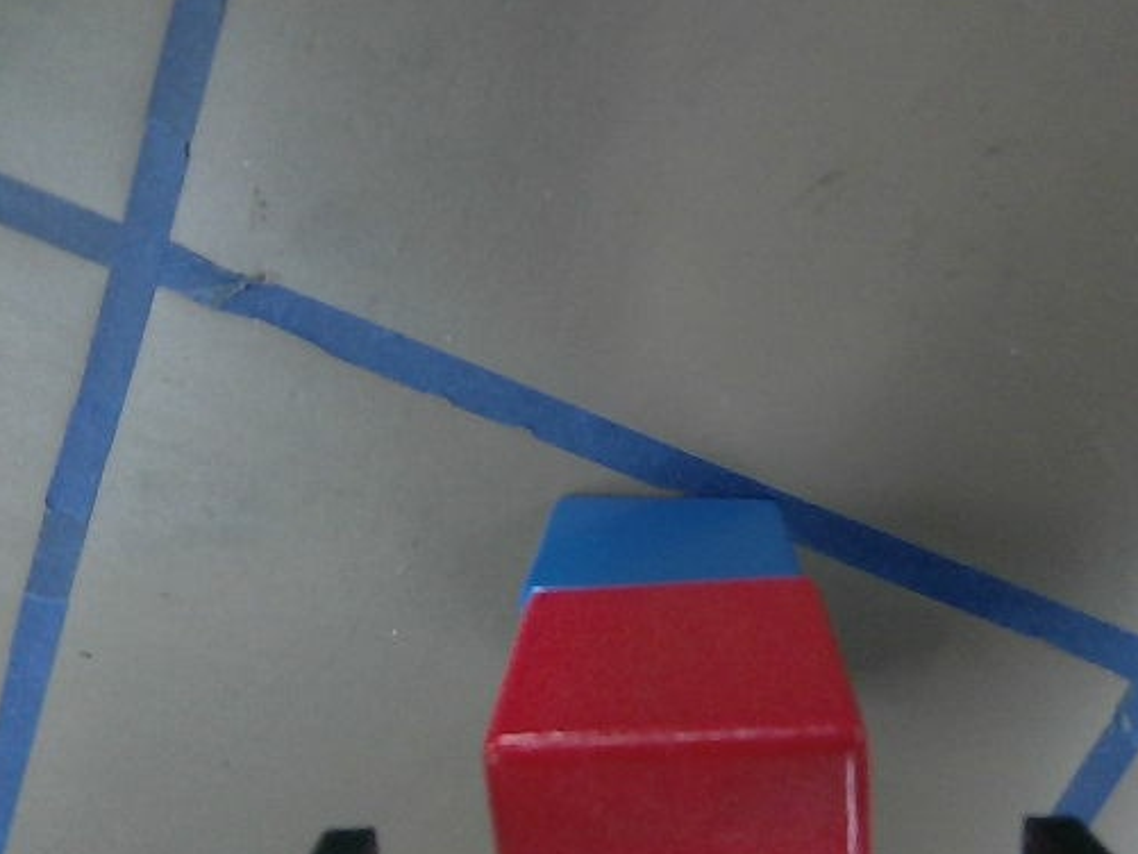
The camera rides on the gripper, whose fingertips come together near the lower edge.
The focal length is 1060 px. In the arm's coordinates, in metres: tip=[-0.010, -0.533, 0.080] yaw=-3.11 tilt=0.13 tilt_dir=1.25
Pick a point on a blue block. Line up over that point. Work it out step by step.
Blue block: pixel (603, 539)
Where the gripper would land: (693, 845)
Error right in the picture ≈ -0.016 m
Error up in the picture ≈ 0.034 m
Picture right, in the arm's axes = (cos(yaw), sin(yaw)) = (cos(-3.11), sin(-3.11)) = (-1.000, -0.032)
Picture up, in the arm's axes = (-sin(yaw), cos(yaw)) = (0.032, -1.000)
Move = error right * picture right + error up * picture up = -0.016 * (-1.000, -0.032) + 0.034 * (0.032, -1.000) = (0.017, -0.033) m
New position = tip + move = (-0.010, -0.533) + (0.017, -0.033) = (0.007, -0.566) m
Length of the move = sqrt(0.017^2 + (-0.033)^2) = 0.037 m
Lined up before the move (within 0.02 m)? 0.037 >= 0.02, so no
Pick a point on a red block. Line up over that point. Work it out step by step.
Red block: pixel (680, 762)
Where the gripper would land: (693, 845)
Error right in the picture ≈ -0.002 m
Error up in the picture ≈ 0.024 m
Picture right, in the arm's axes = (cos(yaw), sin(yaw)) = (cos(-3.11), sin(-3.11)) = (-1.000, -0.032)
Picture up, in the arm's axes = (-sin(yaw), cos(yaw)) = (0.032, -1.000)
Move = error right * picture right + error up * picture up = -0.002 * (-1.000, -0.032) + 0.024 * (0.032, -1.000) = (0.003, -0.024) m
New position = tip + move = (-0.010, -0.533) + (0.003, -0.024) = (-0.007, -0.557) m
Length of the move = sqrt(0.003^2 + (-0.024)^2) = 0.024 m
Lined up before the move (within 0.02 m)? 0.024 >= 0.02, so no
